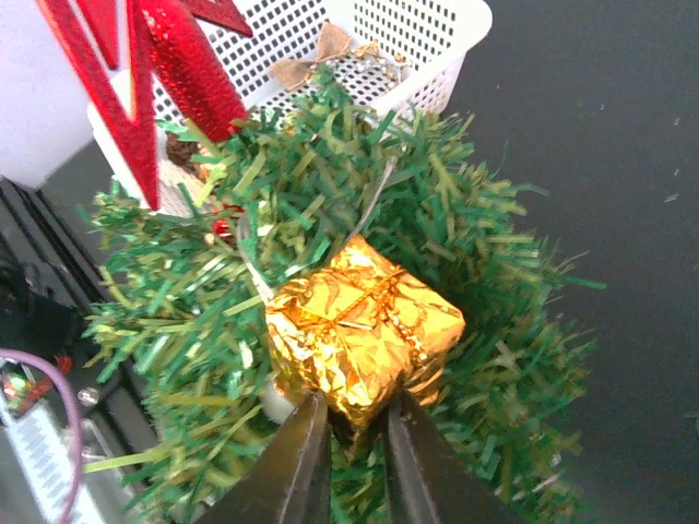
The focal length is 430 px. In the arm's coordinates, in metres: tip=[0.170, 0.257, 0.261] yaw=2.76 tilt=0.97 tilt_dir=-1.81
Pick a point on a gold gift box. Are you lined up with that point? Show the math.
Gold gift box: pixel (360, 332)
Spot straight below the gripper: (357, 412)
Error right in the picture: about 0.005 m
Error up in the picture: about 0.012 m
Picture right, in the arm's axes = (cos(yaw), sin(yaw)) = (cos(2.76), sin(2.76)) = (-0.928, 0.372)
Picture up, in the arm's axes = (-sin(yaw), cos(yaw)) = (-0.372, -0.928)
Move = error right * picture right + error up * picture up = 0.005 * (-0.928, 0.372) + 0.012 * (-0.372, -0.928) = (-0.009, -0.009) m
Target = tip + move = (0.170, 0.257) + (-0.009, -0.009) = (0.161, 0.248) m
Distance to move = sqrt((-0.009)^2 + (-0.009)^2) = 0.013 m
Lined up (within 0.02 m)? 0.013 < 0.02, so yes
